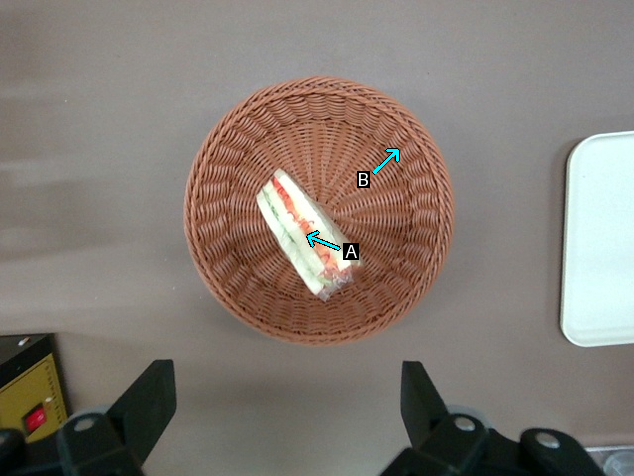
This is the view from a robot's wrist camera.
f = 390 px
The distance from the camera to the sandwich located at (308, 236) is 37.4 cm.
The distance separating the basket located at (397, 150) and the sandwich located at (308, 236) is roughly 14.7 cm.
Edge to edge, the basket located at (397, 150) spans 29.0 cm.
